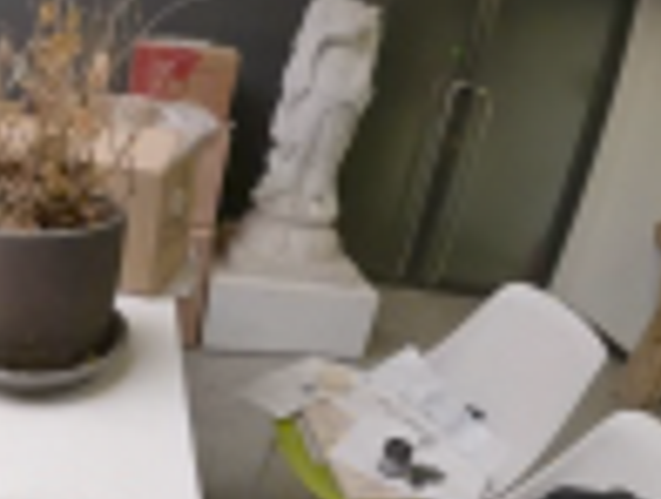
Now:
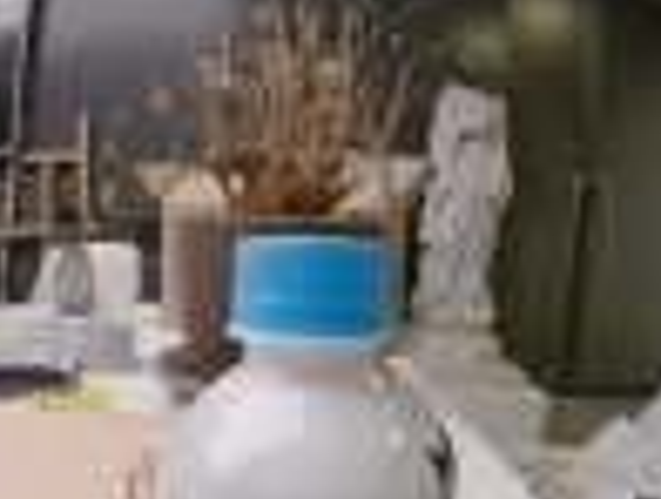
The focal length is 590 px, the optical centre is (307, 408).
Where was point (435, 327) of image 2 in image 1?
[273, 219]
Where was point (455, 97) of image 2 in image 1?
[328, 2]
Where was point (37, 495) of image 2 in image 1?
out of view
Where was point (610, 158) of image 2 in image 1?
[496, 70]
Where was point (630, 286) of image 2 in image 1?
[495, 193]
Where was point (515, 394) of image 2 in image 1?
[346, 291]
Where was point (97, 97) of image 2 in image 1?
out of view
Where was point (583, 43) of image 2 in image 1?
out of view
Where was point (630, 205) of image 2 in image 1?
[509, 117]
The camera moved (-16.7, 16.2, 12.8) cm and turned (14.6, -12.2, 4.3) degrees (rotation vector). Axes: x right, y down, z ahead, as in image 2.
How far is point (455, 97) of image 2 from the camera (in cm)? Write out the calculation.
Match in image 1: (328, 2)
Lens distortion: too large to triangulate
Depth ≈ 210.2 cm
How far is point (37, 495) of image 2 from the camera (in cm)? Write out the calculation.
Match in image 1: out of view, so can't triangulate
Depth ≈ 41.5 cm
